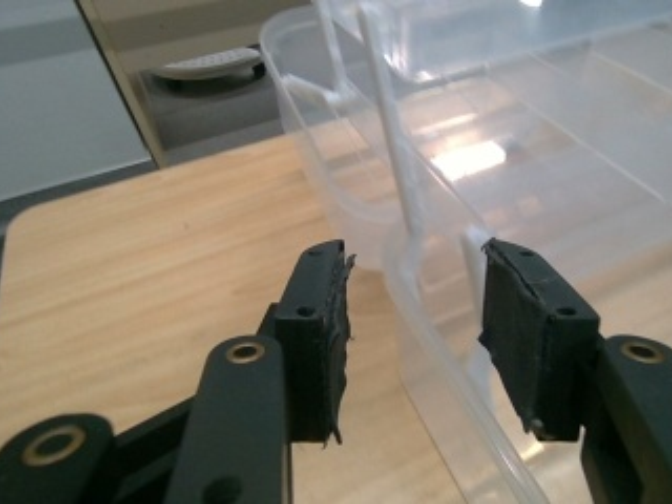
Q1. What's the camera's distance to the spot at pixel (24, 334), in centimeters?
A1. About 33.1 cm.

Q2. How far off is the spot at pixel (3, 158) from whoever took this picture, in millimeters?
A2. That's 1284 mm.

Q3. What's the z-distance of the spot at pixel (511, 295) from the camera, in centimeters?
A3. Roughly 8.7 cm.

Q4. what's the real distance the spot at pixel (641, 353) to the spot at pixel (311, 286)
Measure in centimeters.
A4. ~5.4 cm

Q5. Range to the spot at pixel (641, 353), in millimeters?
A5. About 65 mm from the camera.

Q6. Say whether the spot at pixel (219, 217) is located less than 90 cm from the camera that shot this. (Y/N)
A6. Y.

